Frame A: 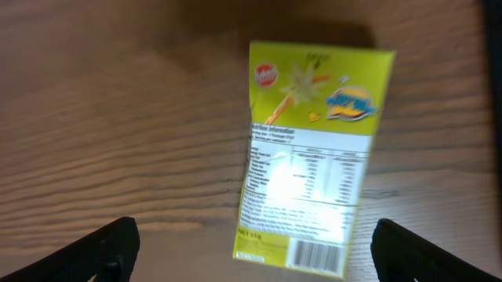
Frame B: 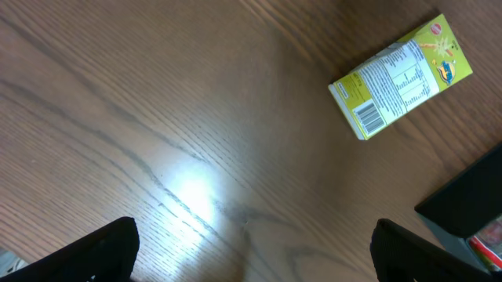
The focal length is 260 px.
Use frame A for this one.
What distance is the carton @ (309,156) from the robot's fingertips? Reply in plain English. 71 millimeters away.
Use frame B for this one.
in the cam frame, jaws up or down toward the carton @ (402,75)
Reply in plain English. Go up.
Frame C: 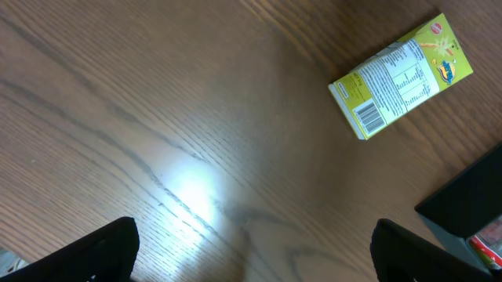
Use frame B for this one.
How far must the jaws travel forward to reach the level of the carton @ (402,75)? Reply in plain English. 222 millimeters from the fingertips.
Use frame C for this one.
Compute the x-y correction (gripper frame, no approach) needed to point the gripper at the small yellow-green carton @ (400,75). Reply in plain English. 168 millimeters right and 14 millimeters up.
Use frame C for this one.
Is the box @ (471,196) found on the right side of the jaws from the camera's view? yes
